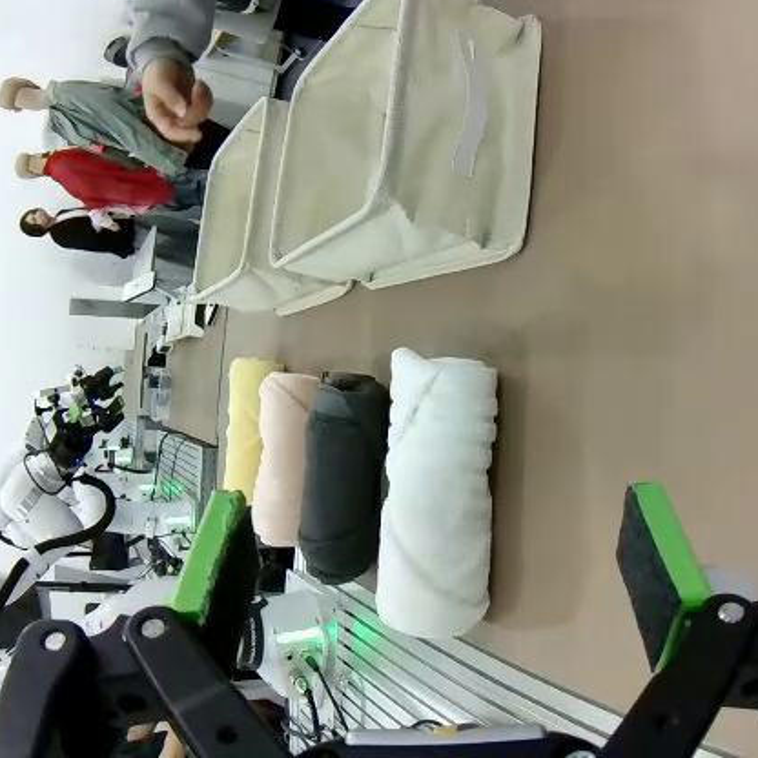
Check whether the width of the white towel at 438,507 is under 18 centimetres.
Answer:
Yes.
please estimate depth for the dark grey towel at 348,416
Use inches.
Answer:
Approximately 24.2 inches.
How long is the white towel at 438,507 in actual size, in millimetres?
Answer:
Approximately 206 millimetres.
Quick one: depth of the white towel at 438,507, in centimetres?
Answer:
Approximately 46.1 centimetres.
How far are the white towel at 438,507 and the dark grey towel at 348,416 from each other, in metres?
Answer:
Approximately 0.182 metres.
